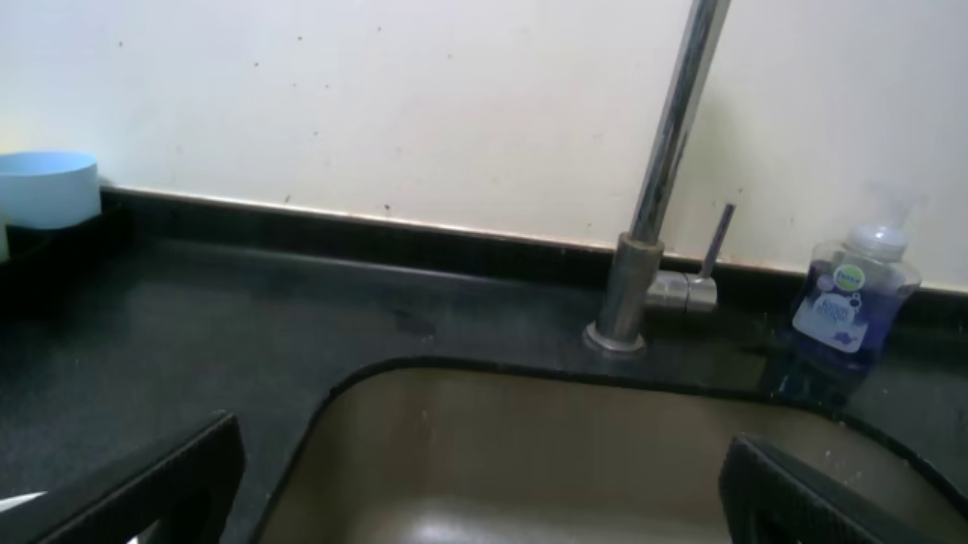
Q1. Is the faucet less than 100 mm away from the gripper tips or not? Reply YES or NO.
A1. NO.

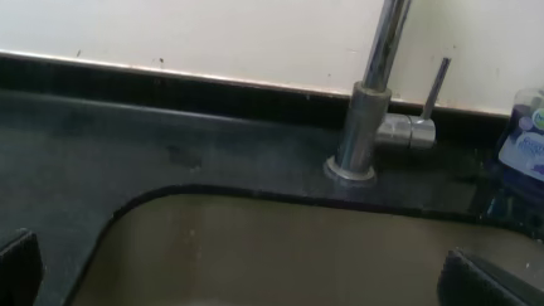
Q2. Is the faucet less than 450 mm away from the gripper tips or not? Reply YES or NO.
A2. YES.

